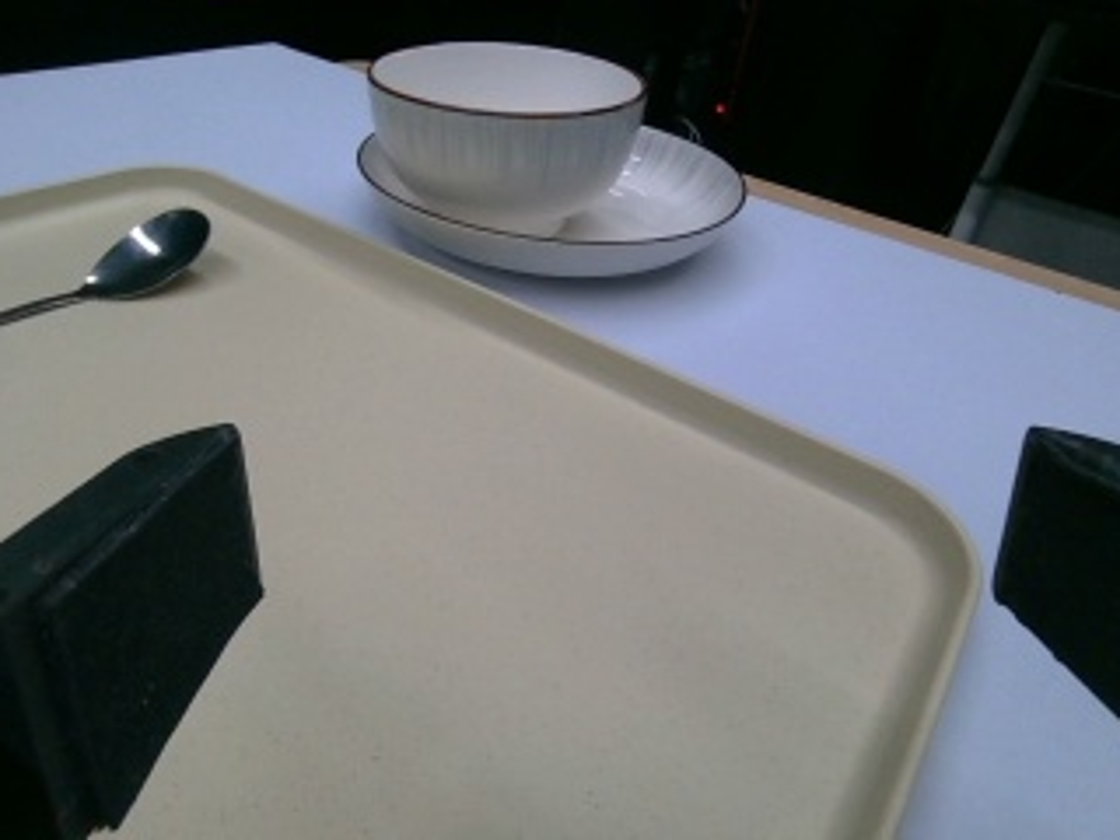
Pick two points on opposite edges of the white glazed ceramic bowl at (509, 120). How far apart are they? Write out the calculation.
Real size ≈ 10.0 cm
Edges: (373, 113), (625, 155)
Size in pixels = √((625 - 373)² + (155 - 113)²) = 255 px
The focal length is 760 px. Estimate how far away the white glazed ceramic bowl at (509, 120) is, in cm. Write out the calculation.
Depth = focal length · real size / size in pixels = 760 · 10.0 / 255 = 29.8 cm
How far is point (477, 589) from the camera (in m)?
0.187
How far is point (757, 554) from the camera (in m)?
0.204
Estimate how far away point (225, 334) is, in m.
0.265
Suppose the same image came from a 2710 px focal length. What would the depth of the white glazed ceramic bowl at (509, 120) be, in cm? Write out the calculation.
Depth = focal length · real size / size in pixels = 2710 · 10.0 / 255 = 106.3 cm
